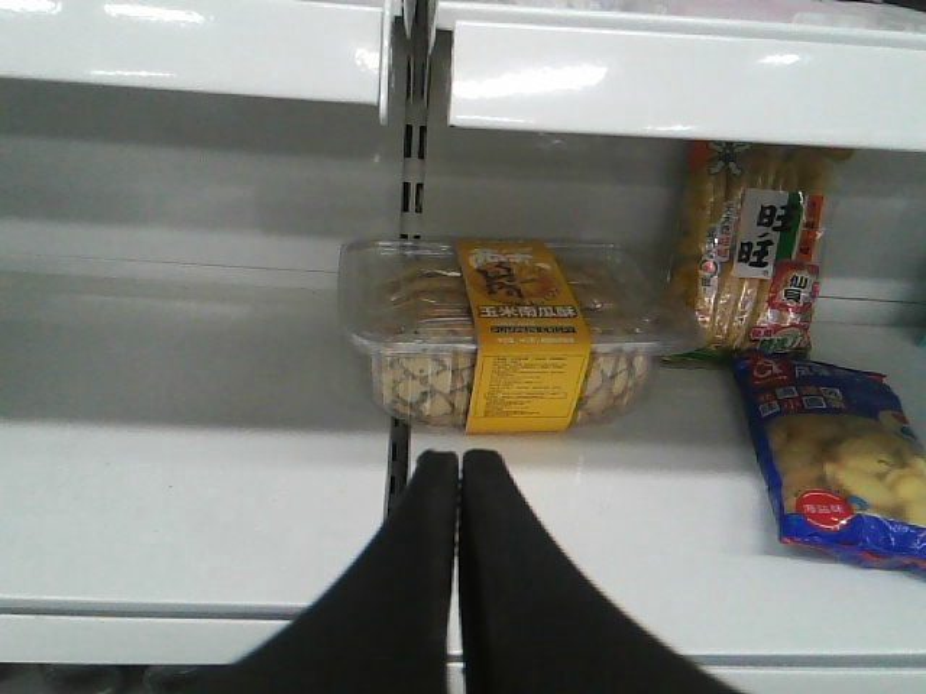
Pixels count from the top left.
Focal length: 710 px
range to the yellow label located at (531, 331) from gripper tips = 13.1 in
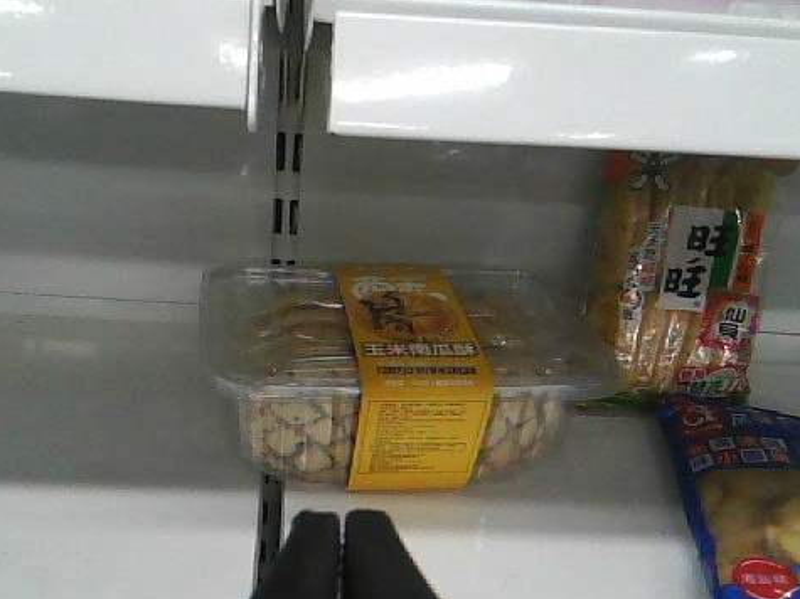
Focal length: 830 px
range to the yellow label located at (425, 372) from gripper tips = 13.1 in
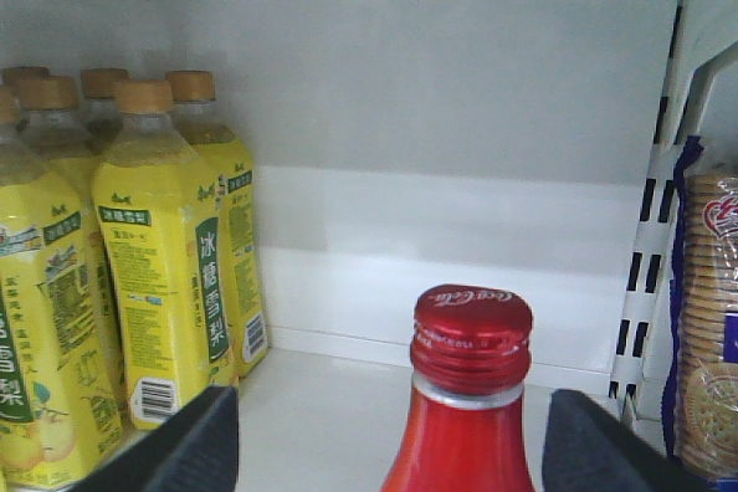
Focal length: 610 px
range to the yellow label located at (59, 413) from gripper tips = 11.2 in
